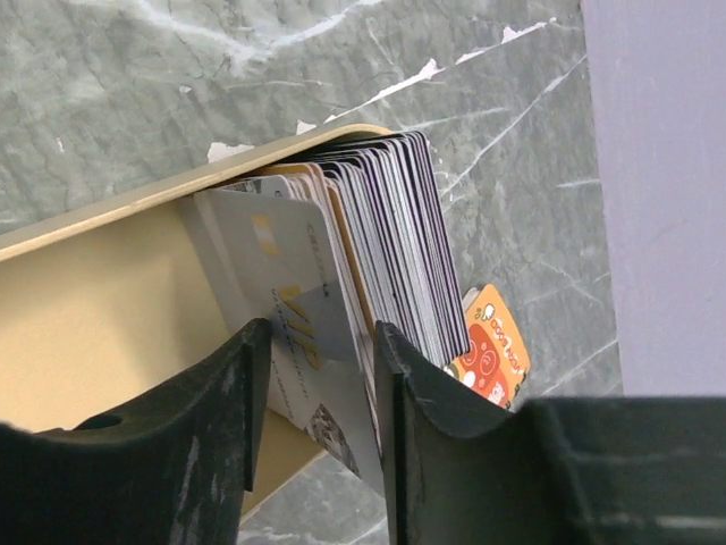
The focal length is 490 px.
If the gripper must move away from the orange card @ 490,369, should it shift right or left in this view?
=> left
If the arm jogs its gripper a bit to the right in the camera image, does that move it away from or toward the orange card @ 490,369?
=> toward
